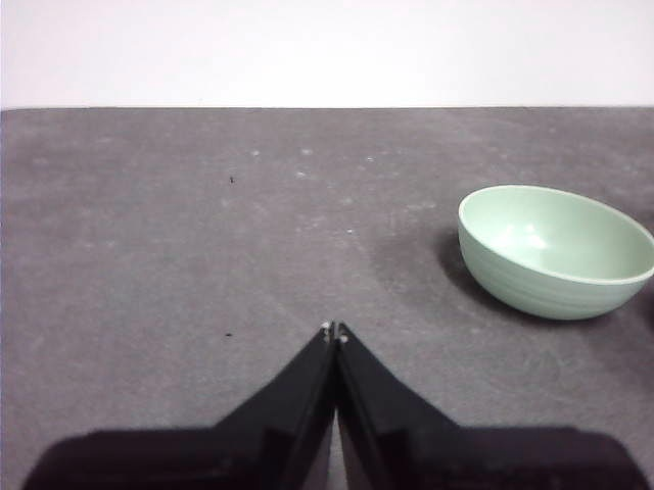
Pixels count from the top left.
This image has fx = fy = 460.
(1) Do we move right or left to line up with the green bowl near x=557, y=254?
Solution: right
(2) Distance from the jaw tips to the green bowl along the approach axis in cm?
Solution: 24.3 cm
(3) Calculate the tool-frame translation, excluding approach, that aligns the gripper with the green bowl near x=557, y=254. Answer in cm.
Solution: right by 18.4 cm, down by 7.0 cm
